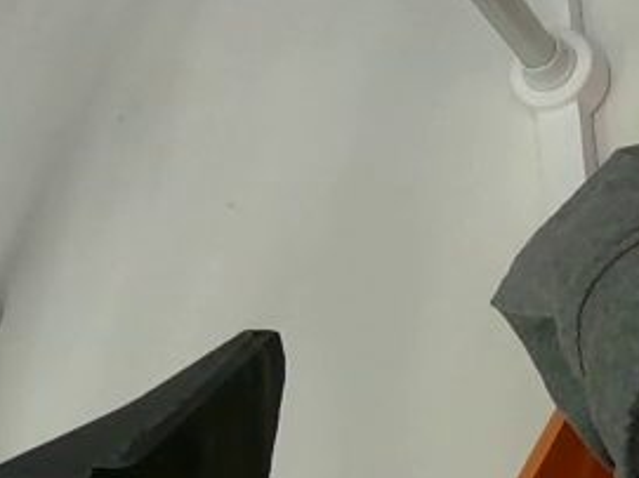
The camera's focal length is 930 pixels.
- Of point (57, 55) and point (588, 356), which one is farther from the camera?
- Point (57, 55).
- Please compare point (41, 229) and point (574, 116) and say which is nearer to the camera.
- Point (574, 116).
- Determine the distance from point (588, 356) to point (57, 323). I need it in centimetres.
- Roughly 55.0 centimetres.
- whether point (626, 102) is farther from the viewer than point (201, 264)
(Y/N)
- N.
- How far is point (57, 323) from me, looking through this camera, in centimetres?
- Roughly 75.9 centimetres.
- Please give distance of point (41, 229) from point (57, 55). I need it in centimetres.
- Roughly 17.7 centimetres.
